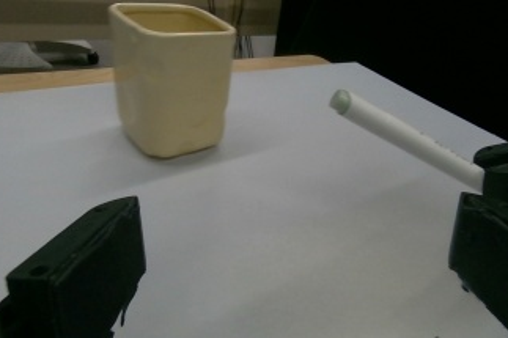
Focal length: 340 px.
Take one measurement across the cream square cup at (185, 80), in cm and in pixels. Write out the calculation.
Real size ≈ 9.6 cm
Edges: (114, 80), (228, 80)
Size in the image = 228 - 114 = 114 px
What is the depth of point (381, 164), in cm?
36.5
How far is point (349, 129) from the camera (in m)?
0.416
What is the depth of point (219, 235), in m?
0.248
